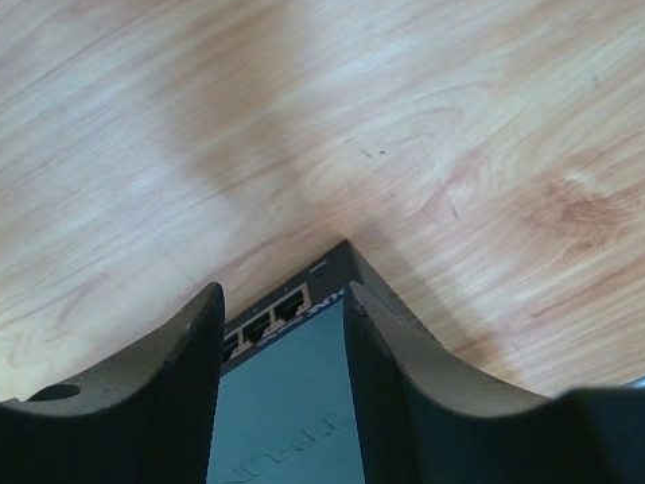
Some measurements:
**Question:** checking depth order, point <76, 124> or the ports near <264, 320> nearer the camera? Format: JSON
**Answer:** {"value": "point <76, 124>"}

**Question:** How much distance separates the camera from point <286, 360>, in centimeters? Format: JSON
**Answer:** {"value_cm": 17.9}

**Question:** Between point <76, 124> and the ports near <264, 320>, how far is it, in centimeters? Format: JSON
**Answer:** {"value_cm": 8.8}

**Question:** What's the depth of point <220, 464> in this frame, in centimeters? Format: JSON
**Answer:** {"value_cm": 20.5}

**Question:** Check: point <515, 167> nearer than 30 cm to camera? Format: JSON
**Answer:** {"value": true}

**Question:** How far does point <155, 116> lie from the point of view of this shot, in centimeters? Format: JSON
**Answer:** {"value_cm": 14.9}

